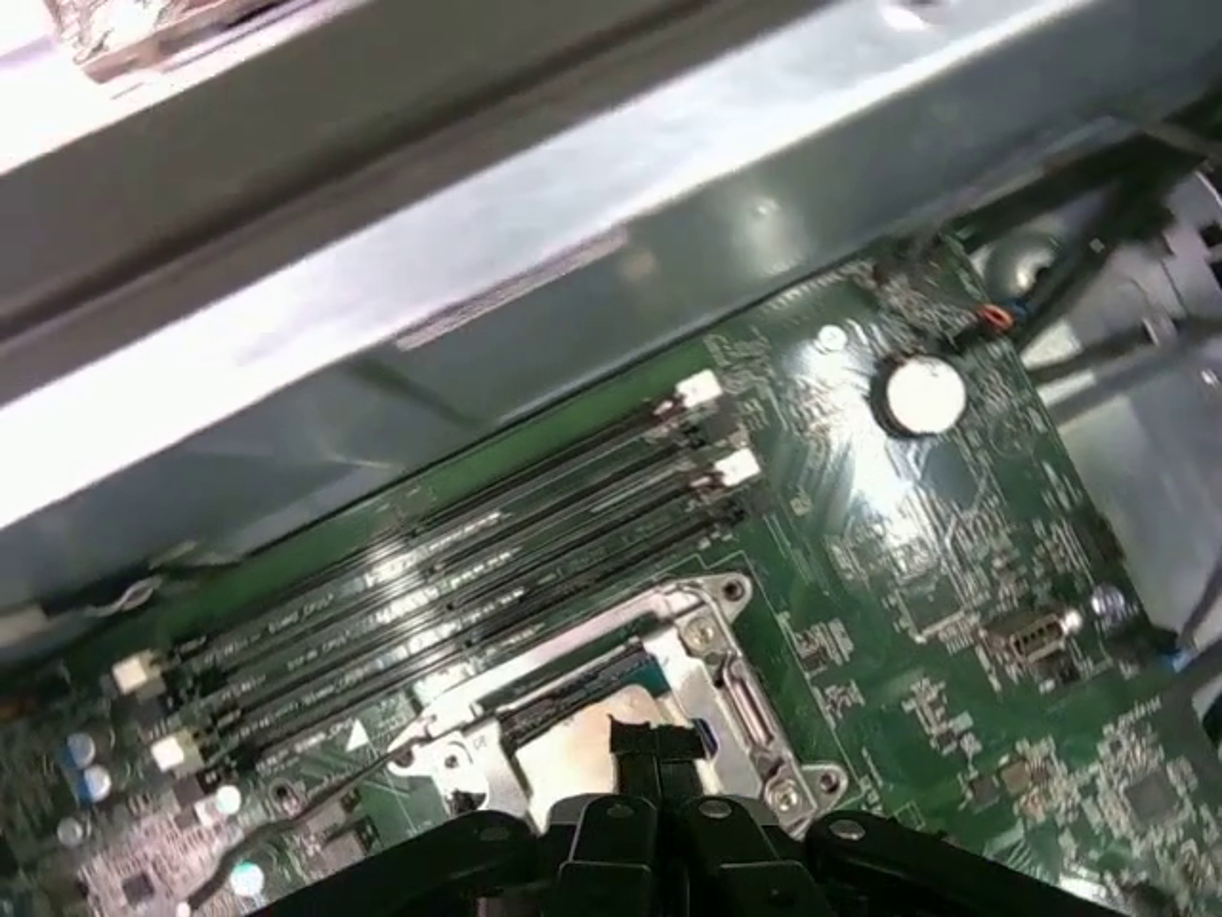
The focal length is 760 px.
**Question:** What's the camera depth reading for the pale cpu? [cm] Round it. Reply in plain English.
**Answer:** It's about 19cm away.

**Question:** will need to grip the round silver coin battery, how wide is it
[cm] Round it. Reply in plain English.
**Answer:** Somewhere near 2cm.

**Question:** What distance separates the round silver coin battery at (927, 392) from the pale cpu at (568, 759)? [cm] Round it. Reply in plain English.
**Answer:** They're about 13cm apart.

